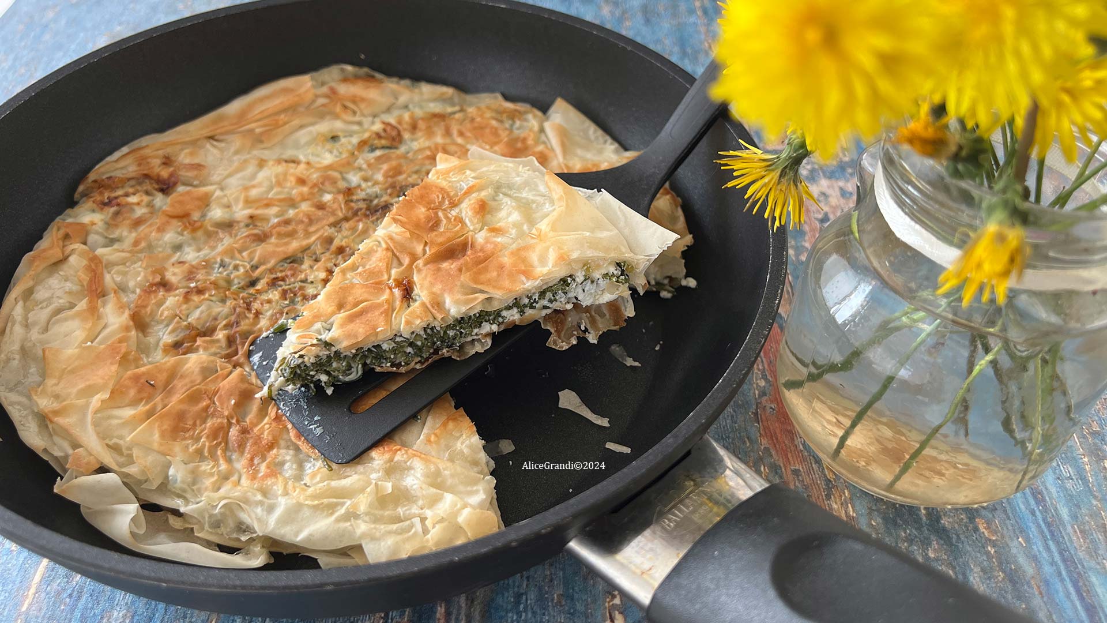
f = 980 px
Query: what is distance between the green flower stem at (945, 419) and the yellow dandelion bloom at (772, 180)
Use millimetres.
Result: About 83 mm, straight-line.
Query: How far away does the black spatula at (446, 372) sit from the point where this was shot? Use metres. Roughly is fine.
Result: 0.33 m, roughly.
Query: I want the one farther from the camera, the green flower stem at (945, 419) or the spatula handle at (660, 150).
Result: The spatula handle is the farther one.
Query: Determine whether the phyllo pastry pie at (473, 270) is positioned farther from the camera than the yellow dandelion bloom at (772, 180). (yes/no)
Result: Yes
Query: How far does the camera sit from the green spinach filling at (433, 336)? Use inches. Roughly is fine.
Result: Around 13 in.
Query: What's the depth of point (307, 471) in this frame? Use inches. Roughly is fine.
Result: Roughly 12 in from the viewpoint.
